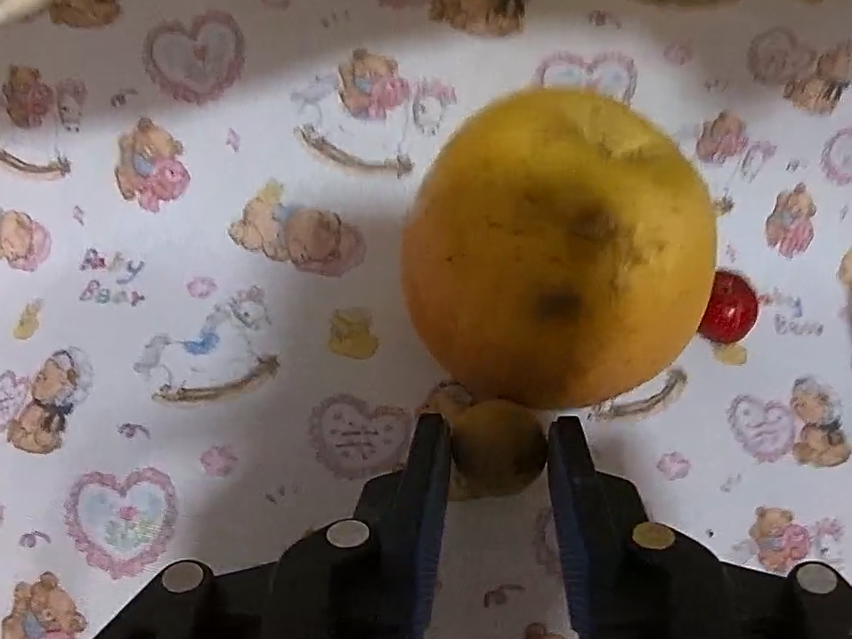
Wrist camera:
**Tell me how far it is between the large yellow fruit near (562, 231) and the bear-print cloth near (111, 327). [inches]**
Roughly 5.9 in in a straight line.

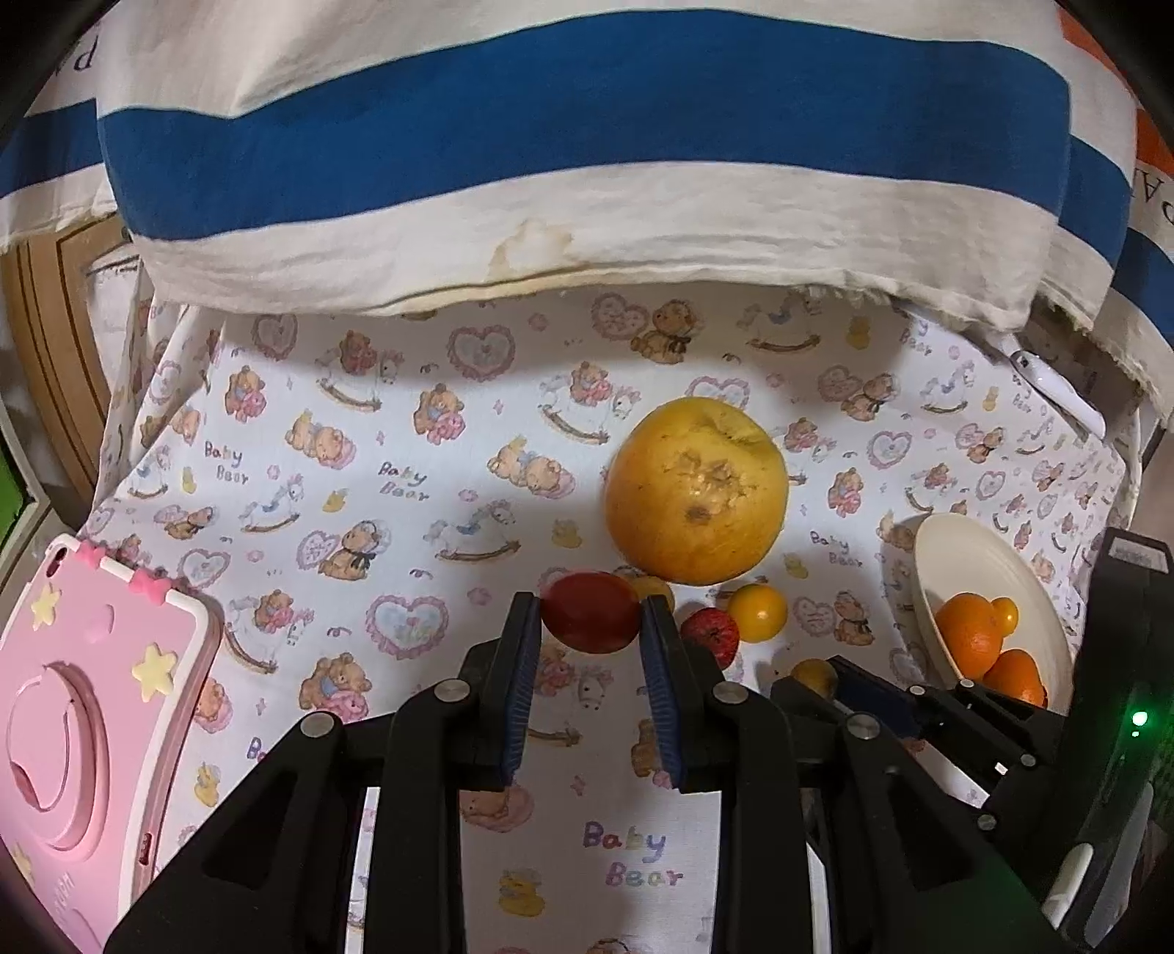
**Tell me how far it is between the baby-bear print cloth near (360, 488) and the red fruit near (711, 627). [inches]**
Roughly 7.7 in in a straight line.

